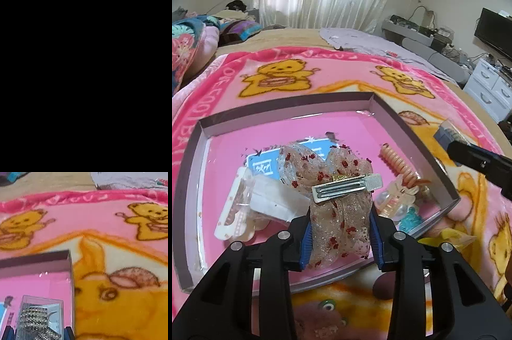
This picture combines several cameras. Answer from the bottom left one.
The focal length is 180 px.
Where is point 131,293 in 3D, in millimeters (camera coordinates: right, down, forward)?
(69, 50, 252)

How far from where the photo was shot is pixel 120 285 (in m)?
0.266

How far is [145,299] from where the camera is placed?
0.787 feet

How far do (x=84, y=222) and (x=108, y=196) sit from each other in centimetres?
16.9

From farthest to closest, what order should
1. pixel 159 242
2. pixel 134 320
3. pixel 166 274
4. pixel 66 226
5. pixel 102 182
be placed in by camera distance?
1. pixel 102 182
2. pixel 66 226
3. pixel 159 242
4. pixel 166 274
5. pixel 134 320

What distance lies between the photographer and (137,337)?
19.5 centimetres

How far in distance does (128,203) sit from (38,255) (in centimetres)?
33.7

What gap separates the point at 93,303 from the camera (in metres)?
0.243

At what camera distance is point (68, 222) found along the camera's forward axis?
0.451 m

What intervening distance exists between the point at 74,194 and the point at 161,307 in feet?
1.552

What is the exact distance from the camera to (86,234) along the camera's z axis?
391 millimetres

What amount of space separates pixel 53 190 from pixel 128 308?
2.185 feet

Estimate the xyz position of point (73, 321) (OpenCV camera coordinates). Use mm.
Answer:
(-11, 73, 197)

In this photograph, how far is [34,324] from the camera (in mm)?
108

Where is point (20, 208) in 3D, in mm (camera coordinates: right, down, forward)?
(-203, -163, 571)

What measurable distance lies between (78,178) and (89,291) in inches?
30.40

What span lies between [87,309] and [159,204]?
42.0 cm

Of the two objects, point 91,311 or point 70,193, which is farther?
point 70,193

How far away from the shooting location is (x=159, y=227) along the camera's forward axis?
1.303 feet

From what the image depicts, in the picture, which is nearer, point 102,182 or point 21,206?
point 21,206

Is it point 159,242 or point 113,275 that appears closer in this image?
point 113,275

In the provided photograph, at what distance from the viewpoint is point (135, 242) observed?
354 millimetres

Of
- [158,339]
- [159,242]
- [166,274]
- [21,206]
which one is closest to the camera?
[158,339]
